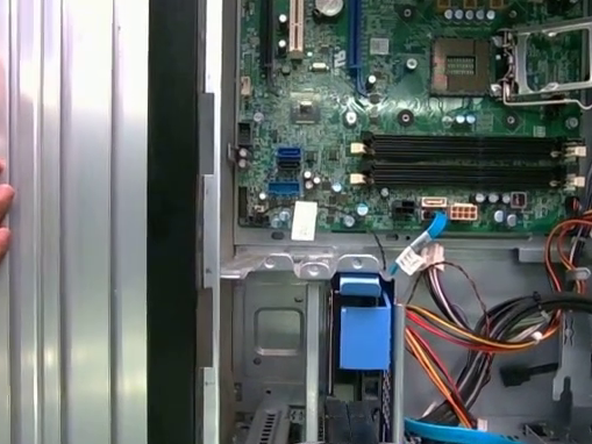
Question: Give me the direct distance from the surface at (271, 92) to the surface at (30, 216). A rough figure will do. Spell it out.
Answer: twenty-one centimetres

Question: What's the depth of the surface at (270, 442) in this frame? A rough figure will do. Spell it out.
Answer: twenty-eight centimetres

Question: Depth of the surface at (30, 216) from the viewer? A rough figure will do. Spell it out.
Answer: thirty-six centimetres

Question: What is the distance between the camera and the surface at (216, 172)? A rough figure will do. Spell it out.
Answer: eighteen centimetres

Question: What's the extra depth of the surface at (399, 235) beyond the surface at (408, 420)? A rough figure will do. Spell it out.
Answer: nine centimetres

